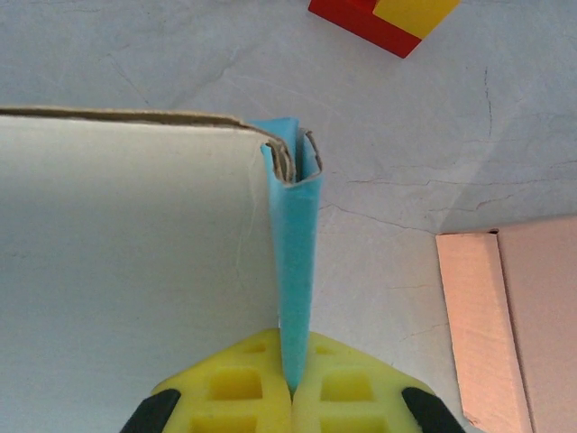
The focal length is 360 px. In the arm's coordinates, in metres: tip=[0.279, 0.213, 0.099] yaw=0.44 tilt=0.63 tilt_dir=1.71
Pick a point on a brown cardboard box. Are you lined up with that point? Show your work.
Brown cardboard box: at (509, 277)
Where the gripper would land if it went straight down: (253, 314)
Error right in the picture ≈ 0.112 m
Error up in the picture ≈ 0.016 m
Picture right, in the arm's axes = (cos(yaw), sin(yaw)) = (cos(0.44), sin(0.44)) = (0.905, 0.426)
Picture up, in the arm's axes = (-sin(yaw), cos(yaw)) = (-0.426, 0.905)
Move = error right · picture right + error up · picture up = 0.112 · (0.905, 0.426) + 0.016 · (-0.426, 0.905) = (0.095, 0.062) m
New position = tip + move = (0.279, 0.213) + (0.095, 0.062) = (0.374, 0.275) m
Length of the move = √(0.095² + 0.062²) = 0.113 m
Lined up (within 0.02 m)? 0.113 ≥ 0.02, so no
